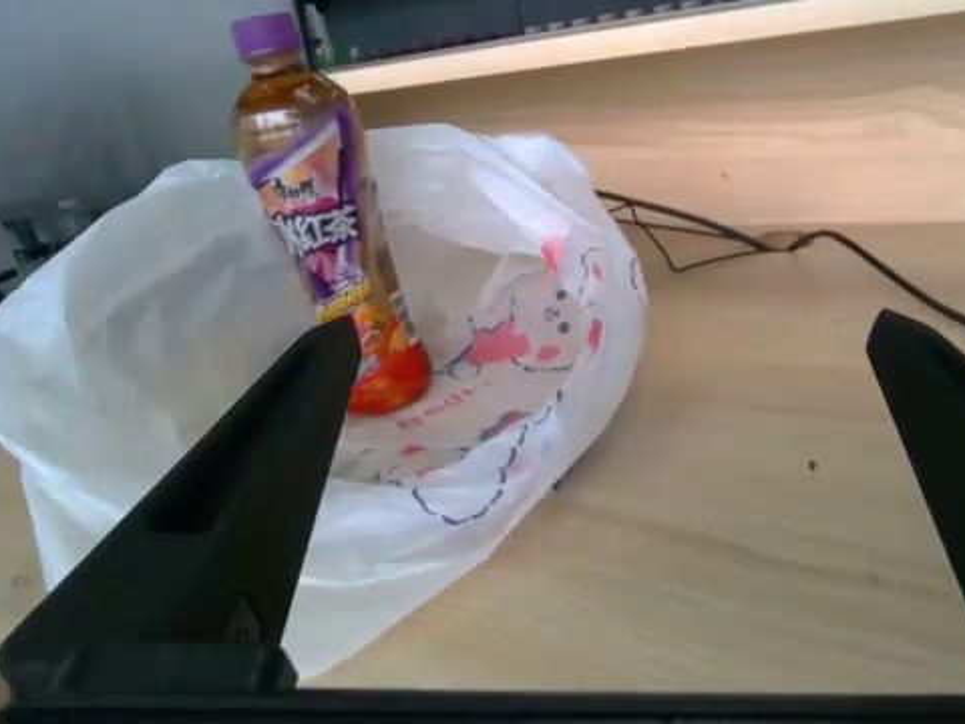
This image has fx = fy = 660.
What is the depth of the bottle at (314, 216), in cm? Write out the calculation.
True span ≈ 5.4 cm
Edge pixels: (278, 229), (374, 197)
Apparent span = √((374 − 278)² + (229 − 197)²) = 101 px
Depth = focal length × true span / apparent span = 660 × 5.4 / 101 = 35.3 cm
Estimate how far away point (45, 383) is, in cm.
30.1
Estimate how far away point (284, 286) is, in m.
0.432
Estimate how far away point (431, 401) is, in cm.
42.1
